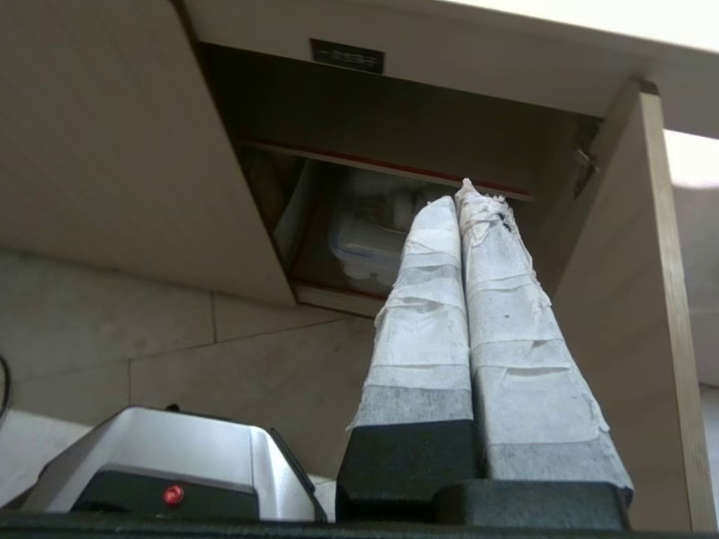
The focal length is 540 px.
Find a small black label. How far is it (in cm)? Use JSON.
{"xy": [350, 57], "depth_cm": 48.9}
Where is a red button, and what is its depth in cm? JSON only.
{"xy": [172, 494], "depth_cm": 86.3}
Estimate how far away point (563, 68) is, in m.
0.443
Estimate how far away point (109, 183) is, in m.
0.798
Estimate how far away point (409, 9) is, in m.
0.410
